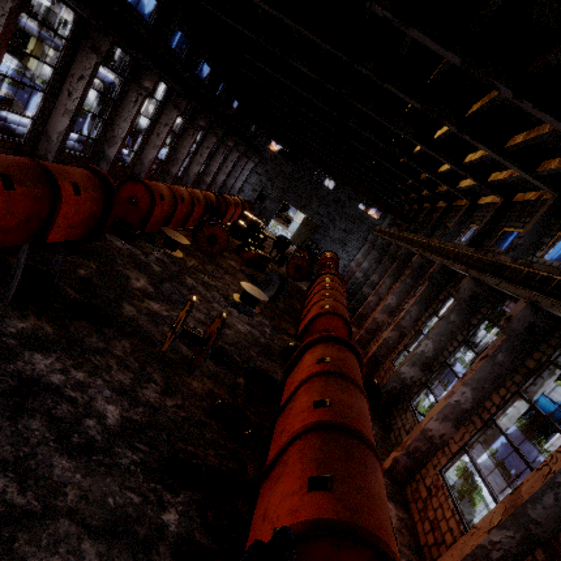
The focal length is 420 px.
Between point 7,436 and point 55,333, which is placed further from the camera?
point 55,333

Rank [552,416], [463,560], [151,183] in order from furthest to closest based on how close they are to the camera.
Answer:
[552,416] → [151,183] → [463,560]

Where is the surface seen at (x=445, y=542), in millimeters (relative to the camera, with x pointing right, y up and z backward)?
(3855, -6177, -9749)

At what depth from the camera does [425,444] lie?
40.5 ft

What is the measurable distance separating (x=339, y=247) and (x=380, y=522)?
154 ft

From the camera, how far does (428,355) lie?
16.5 meters

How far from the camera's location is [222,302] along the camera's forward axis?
17947 millimetres

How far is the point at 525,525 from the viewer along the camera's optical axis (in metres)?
7.69

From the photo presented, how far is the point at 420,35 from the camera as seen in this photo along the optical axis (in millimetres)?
10934

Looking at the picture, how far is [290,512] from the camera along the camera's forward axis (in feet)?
20.7

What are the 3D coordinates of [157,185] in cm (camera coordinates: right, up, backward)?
(-606, 455, -2029)

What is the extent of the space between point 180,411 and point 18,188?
280 inches

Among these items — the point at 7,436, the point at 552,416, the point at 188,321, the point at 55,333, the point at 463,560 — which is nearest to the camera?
the point at 7,436

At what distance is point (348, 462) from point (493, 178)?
1586 cm

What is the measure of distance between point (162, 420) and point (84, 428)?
6.19 ft

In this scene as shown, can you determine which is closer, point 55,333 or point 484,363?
point 55,333

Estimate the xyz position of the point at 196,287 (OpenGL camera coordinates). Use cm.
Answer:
(-365, -36, -1769)

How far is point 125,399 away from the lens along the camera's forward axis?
8.57 meters

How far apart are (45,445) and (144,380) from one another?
10.8 feet

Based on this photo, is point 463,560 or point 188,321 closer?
point 463,560

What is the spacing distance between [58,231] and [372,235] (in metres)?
42.3

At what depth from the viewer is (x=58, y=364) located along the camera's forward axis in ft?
27.0

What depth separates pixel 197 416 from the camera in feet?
31.4
